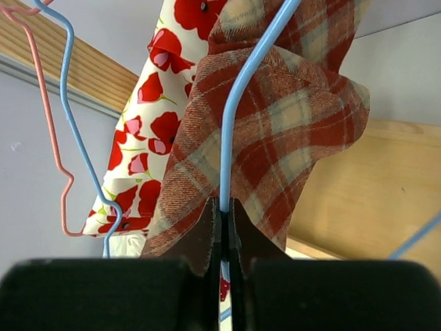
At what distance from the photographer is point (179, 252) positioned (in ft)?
0.272

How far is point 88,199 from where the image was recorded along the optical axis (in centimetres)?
93.9

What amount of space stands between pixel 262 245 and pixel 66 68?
297mm

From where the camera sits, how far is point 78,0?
552 millimetres

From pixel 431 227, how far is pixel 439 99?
0.201 metres

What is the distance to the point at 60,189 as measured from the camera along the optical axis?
2.878 ft

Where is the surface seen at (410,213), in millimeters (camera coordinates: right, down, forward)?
(285, 71, 446)

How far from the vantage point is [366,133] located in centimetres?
50.7

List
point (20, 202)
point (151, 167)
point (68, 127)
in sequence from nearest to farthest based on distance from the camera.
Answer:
point (151, 167) < point (20, 202) < point (68, 127)

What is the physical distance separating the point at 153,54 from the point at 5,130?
660 mm

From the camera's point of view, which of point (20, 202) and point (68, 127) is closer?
point (20, 202)

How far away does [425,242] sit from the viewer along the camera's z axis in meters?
0.426

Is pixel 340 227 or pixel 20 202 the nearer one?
pixel 340 227

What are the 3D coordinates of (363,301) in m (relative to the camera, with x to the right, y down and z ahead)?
(0.015, 0.014, 0.031)

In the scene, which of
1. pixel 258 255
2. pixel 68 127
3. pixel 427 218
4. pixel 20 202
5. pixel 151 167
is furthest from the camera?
pixel 68 127

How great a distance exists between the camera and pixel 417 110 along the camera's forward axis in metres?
0.477

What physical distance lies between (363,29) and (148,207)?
48.9 centimetres

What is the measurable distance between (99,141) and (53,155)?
154 millimetres

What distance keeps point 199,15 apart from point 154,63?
0.225ft

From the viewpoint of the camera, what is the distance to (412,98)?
1.597 feet

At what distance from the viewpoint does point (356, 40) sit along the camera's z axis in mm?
572

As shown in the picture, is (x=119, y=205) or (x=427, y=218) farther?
(x=427, y=218)

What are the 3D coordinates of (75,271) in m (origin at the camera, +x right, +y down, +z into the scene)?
(-0.016, 0.012, 0.034)
